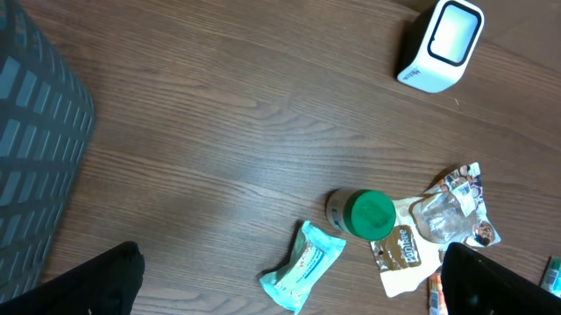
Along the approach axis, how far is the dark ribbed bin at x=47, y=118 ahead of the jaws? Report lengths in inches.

7 inches

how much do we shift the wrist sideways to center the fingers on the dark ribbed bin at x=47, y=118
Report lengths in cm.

Left by 21 centimeters

